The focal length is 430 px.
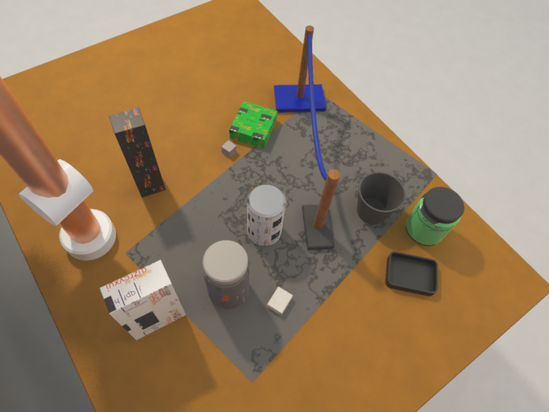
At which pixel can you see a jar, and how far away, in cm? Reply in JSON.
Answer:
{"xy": [226, 274], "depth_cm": 63.0}

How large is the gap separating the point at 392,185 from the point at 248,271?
0.345 m

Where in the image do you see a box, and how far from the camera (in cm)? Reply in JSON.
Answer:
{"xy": [143, 301], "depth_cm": 59.4}

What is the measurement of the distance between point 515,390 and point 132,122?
4.316 feet

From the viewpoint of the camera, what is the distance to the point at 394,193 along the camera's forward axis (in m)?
0.823

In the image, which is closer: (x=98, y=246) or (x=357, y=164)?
(x=98, y=246)

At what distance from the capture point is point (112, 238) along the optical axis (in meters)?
0.782

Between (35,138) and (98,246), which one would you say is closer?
(35,138)

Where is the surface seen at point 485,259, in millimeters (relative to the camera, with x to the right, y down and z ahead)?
(405, 102, 820)

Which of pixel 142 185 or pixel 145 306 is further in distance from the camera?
pixel 142 185

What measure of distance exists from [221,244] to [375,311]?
30.9 centimetres

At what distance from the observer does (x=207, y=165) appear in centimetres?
89.1

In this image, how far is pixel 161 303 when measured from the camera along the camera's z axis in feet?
2.083

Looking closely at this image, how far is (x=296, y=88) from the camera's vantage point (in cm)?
99.2

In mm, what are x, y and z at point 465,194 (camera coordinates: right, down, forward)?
(724, -43, 1620)

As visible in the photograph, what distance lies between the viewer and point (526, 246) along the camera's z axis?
1525mm

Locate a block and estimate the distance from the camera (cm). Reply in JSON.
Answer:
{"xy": [279, 301], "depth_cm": 74.1}

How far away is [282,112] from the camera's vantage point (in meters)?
0.970

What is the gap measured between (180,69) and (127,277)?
1.978ft

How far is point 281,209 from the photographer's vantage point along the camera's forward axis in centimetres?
71.0
